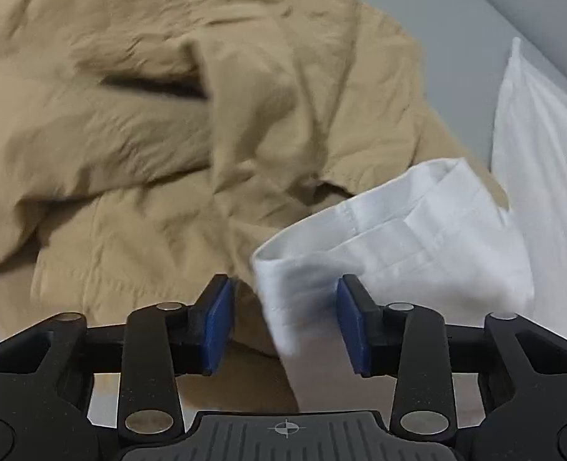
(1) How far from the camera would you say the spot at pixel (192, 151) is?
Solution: 7.2 inches
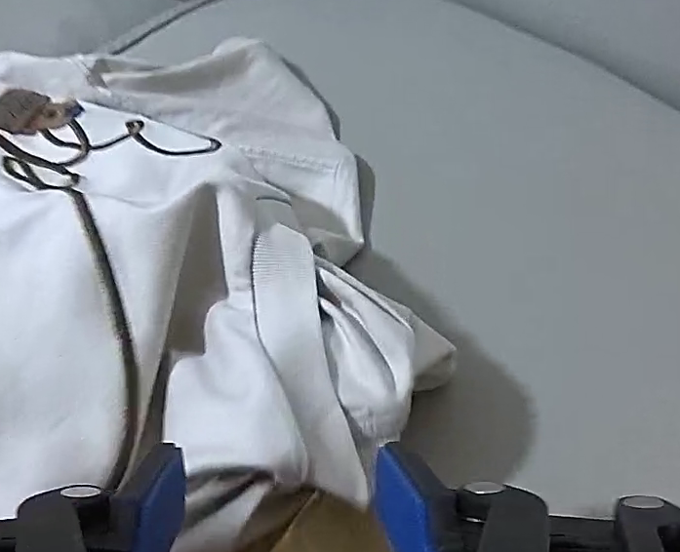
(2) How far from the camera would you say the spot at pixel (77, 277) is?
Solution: 7.9 inches
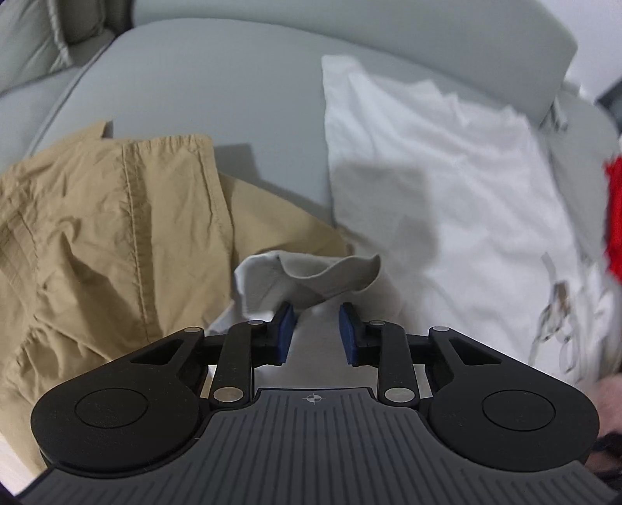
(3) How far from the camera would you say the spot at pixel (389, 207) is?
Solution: 10.5 inches
